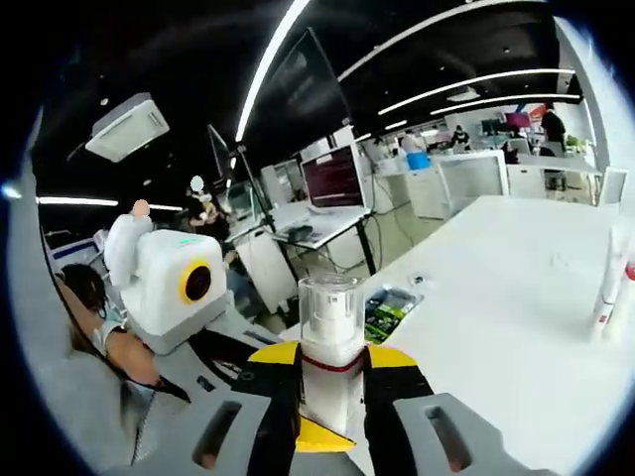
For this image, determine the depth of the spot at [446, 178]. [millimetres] That's 1058 mm.
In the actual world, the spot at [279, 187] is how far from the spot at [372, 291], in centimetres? I'd say 498.9 cm.
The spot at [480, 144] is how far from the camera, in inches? 157.9 in or so.
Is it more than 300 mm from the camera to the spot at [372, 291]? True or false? True
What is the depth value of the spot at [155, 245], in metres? It's 0.085 m away.
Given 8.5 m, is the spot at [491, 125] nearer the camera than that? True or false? True
